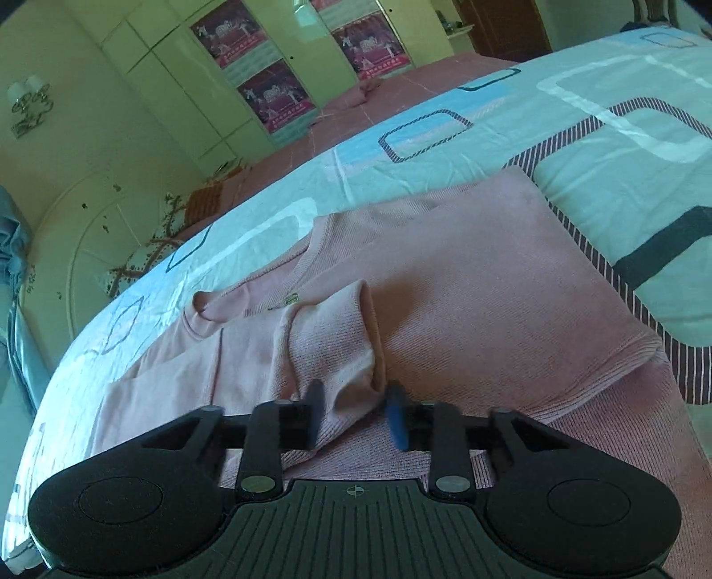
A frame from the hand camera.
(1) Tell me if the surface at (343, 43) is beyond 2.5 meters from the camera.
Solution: no
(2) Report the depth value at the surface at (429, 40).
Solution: around 1.73 meters
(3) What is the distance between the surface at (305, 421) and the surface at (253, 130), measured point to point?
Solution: around 2.50 meters
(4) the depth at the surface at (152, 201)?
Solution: around 1.56 meters
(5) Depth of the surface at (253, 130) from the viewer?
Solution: around 2.09 meters
